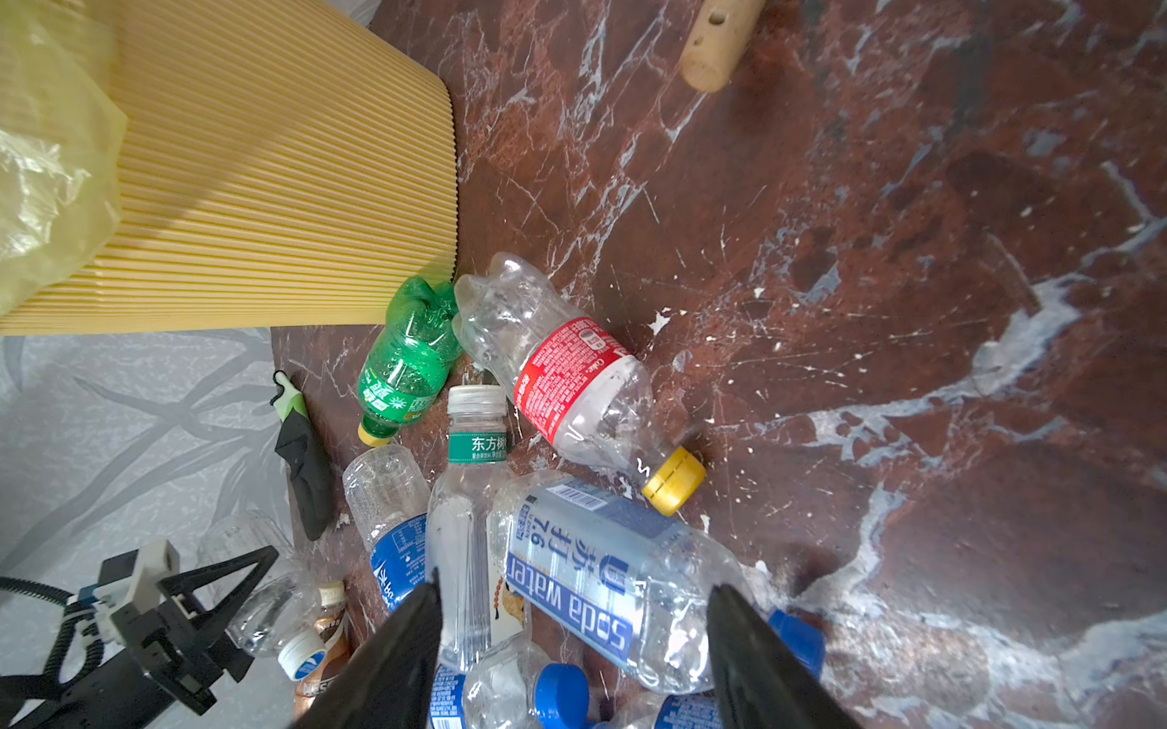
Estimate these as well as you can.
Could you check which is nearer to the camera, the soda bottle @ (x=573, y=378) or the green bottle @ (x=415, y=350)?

soda bottle

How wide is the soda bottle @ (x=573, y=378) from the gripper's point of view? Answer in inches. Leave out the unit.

2.2

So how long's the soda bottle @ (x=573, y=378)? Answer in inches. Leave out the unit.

5.8

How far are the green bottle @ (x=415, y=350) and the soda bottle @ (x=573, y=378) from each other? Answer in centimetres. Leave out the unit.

15.0

